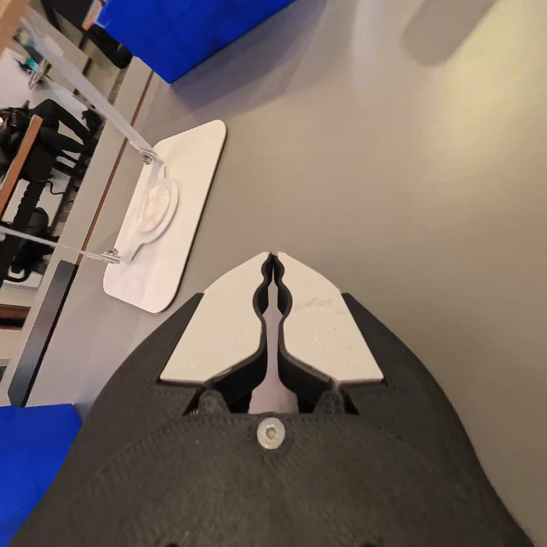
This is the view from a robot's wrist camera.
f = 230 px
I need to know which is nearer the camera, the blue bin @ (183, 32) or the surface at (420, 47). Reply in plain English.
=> The surface at (420, 47) is nearer.
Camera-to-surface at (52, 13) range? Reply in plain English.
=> Close to 3.700 m.
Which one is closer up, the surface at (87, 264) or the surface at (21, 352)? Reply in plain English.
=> That's the surface at (87, 264).
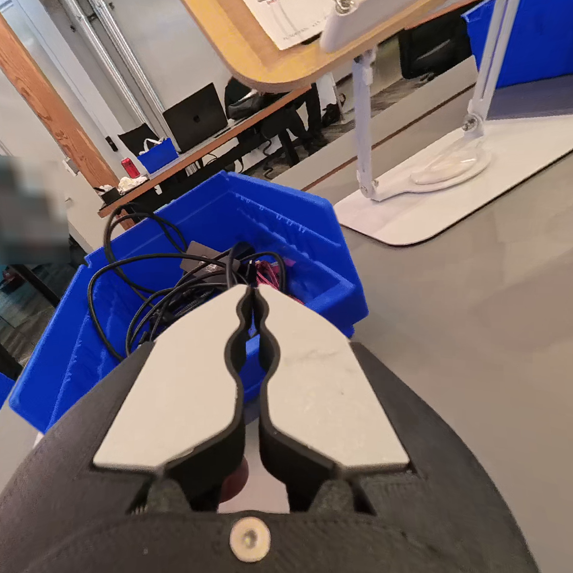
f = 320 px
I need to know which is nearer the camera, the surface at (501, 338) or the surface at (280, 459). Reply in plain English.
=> The surface at (280, 459) is nearer.
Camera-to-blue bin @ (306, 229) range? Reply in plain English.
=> Close to 0.234 m.
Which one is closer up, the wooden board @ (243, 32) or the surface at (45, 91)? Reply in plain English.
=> That's the wooden board @ (243, 32).
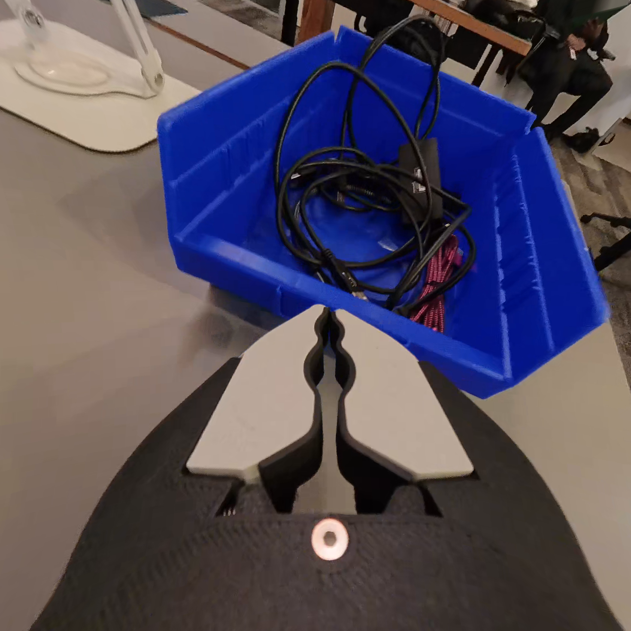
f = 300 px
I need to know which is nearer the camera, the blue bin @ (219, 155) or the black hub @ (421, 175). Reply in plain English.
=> The blue bin is nearer.
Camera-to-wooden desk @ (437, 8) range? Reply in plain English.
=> Close to 1.176 m.
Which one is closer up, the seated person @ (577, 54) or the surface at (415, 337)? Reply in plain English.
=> That's the surface at (415, 337).
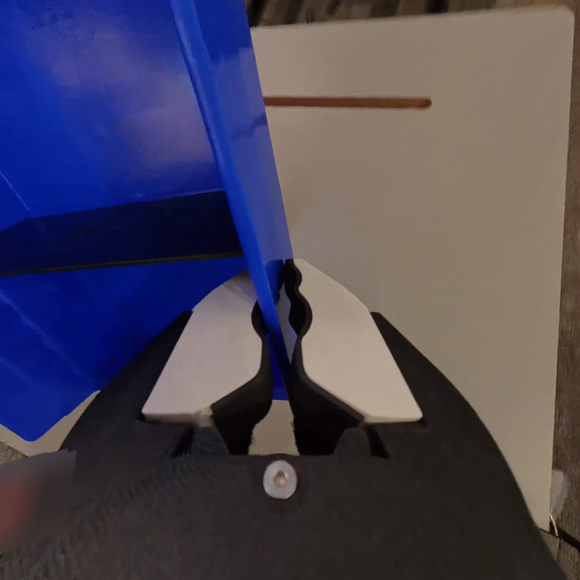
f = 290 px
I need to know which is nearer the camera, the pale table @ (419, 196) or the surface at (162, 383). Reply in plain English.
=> The surface at (162, 383) is nearer.
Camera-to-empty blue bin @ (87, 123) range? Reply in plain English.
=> Close to 0.148 m.
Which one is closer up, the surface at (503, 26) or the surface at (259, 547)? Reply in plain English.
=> That's the surface at (259, 547).
